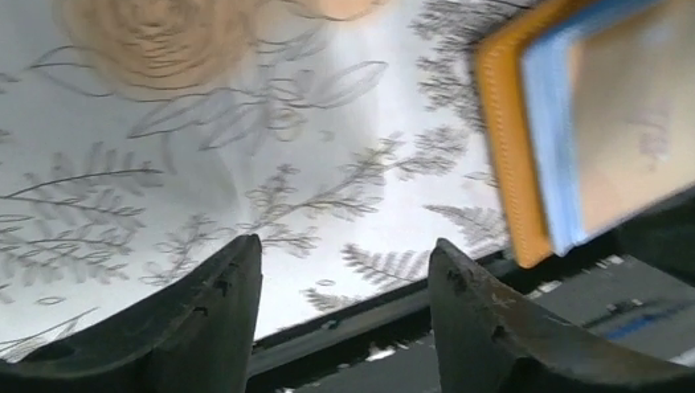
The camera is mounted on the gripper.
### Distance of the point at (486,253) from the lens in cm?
21.2 cm

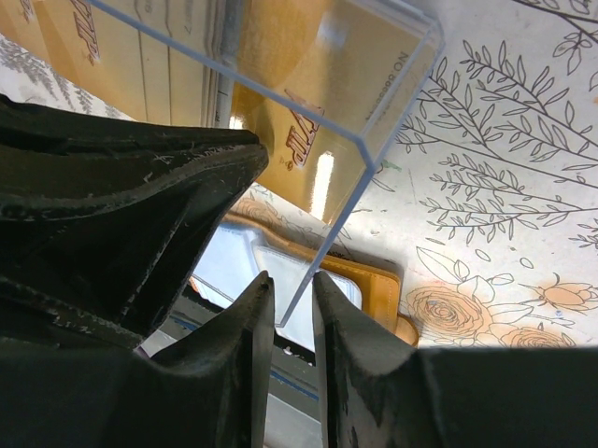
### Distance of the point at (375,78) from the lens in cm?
12.7 cm

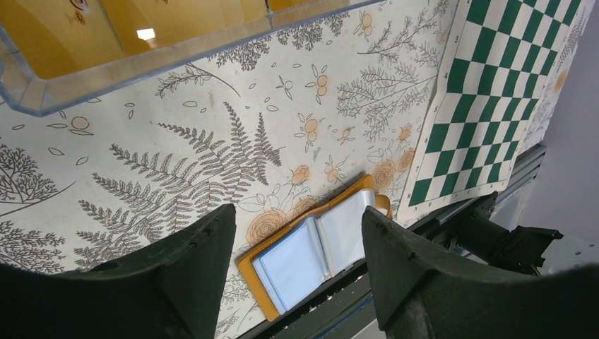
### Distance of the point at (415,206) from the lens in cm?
40.9 cm

